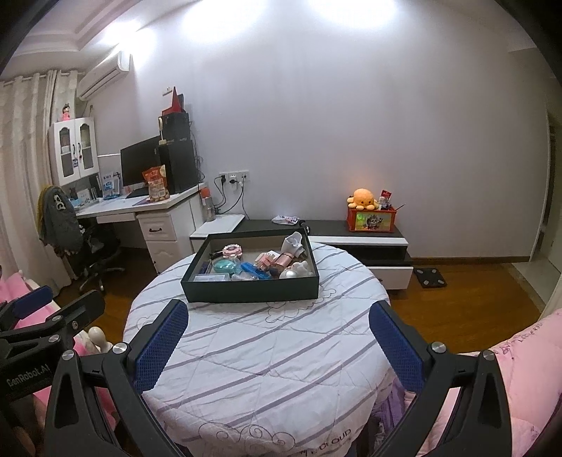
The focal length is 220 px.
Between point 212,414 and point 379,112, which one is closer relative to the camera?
point 212,414

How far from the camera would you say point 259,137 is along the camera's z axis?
4.709 feet

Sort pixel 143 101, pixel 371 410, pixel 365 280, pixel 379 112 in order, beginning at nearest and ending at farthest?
pixel 371 410
pixel 365 280
pixel 379 112
pixel 143 101

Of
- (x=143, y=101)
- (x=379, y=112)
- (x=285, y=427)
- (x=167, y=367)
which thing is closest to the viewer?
(x=285, y=427)

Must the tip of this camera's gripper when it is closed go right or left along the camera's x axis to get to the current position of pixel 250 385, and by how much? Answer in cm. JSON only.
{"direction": "left", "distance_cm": 3.8}

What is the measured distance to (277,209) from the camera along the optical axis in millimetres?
1662

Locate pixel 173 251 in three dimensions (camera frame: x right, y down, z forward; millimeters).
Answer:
(-696, 69, 1345)

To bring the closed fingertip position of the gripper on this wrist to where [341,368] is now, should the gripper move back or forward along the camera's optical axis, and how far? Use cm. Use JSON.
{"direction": "forward", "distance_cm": 14.1}

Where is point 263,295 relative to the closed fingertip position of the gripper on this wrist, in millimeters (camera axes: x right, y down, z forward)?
(-27, 69, 287)

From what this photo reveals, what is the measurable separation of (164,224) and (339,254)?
3.701 feet

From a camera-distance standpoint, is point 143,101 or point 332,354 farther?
point 143,101

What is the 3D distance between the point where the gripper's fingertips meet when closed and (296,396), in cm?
20.4

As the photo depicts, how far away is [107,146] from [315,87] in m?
2.134

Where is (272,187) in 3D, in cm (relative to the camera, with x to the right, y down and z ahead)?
(-3.0, -39.9, 159.4)

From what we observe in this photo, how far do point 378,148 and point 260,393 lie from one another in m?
1.573

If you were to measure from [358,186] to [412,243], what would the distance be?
694 mm

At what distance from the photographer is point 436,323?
103.2 cm

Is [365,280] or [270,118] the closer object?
[365,280]

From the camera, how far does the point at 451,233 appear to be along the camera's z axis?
145.3 cm

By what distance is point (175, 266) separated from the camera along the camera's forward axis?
56.3 centimetres

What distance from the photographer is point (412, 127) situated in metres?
1.188

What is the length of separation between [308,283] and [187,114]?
1.561 metres

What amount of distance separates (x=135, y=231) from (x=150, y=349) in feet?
8.198

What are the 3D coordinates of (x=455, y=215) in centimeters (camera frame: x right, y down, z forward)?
(153.0, -22.0, 138.5)

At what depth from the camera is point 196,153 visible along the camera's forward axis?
154.0cm

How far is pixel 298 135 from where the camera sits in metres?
1.388

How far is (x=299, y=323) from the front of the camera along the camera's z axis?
0.366 m
